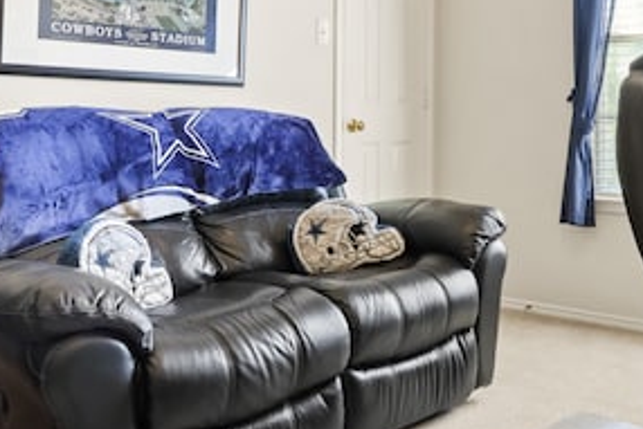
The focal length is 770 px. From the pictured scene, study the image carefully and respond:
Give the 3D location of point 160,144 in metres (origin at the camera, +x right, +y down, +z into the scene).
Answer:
(-0.56, -0.26, 2.80)

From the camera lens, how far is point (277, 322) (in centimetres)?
215

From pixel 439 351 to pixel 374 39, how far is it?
1979 mm

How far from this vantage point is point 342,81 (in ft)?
12.7

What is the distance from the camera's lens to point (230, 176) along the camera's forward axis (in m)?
2.95

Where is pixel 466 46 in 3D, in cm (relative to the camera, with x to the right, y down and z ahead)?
(83, -96, 424)

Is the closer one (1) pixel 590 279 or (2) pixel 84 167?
(2) pixel 84 167

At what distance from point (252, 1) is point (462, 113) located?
147 centimetres

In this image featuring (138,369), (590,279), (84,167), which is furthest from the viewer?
(590,279)

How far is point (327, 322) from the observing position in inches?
87.9

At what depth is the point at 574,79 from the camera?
3.78 m

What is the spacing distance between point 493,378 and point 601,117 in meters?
1.57

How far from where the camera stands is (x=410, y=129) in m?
4.27

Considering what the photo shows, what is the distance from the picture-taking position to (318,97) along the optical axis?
3758 mm

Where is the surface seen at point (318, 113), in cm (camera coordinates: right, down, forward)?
(-1, -50, 377)

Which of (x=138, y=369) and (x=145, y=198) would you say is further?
(x=145, y=198)

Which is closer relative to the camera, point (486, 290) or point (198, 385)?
point (198, 385)

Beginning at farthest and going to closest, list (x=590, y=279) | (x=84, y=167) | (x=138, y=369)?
(x=590, y=279), (x=84, y=167), (x=138, y=369)

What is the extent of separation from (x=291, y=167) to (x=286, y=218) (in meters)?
0.23

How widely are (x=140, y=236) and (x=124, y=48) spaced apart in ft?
2.98

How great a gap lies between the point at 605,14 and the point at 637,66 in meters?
2.36

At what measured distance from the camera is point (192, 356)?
194cm

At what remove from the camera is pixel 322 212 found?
2.87 meters
